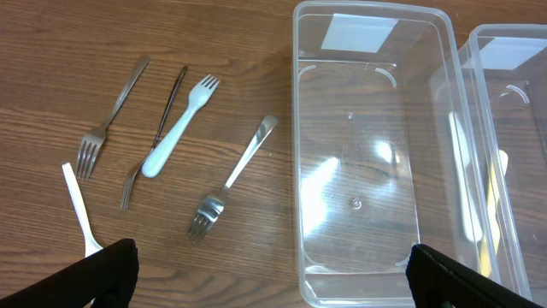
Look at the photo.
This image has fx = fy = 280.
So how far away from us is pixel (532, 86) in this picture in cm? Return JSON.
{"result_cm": 42.4}
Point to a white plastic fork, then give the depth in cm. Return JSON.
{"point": [178, 127], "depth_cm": 35.9}
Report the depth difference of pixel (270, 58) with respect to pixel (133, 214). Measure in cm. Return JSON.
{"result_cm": 6.9}
